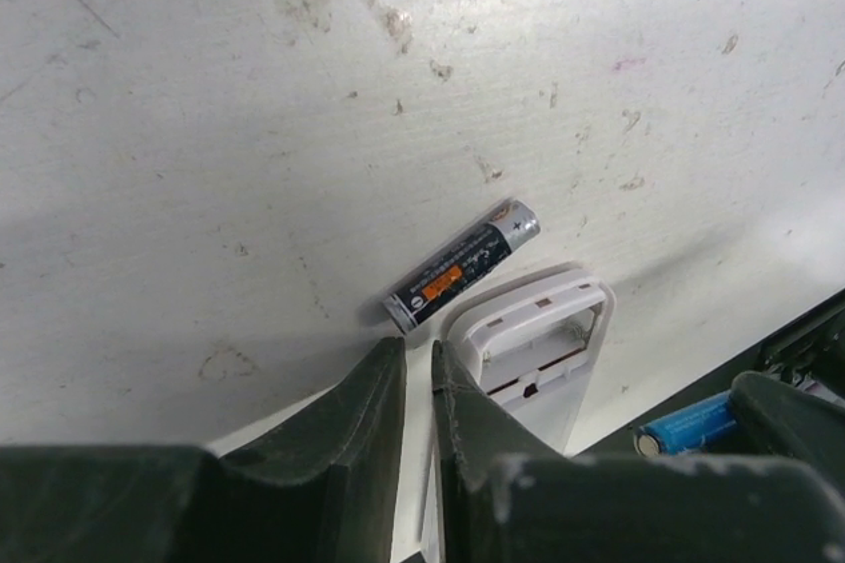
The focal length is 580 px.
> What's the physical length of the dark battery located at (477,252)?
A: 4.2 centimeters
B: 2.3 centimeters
A: 4.2 centimeters
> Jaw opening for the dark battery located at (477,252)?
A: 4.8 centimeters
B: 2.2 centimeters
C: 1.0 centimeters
C: 1.0 centimeters
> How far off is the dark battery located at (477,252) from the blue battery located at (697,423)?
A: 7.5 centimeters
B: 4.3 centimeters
A: 7.5 centimeters
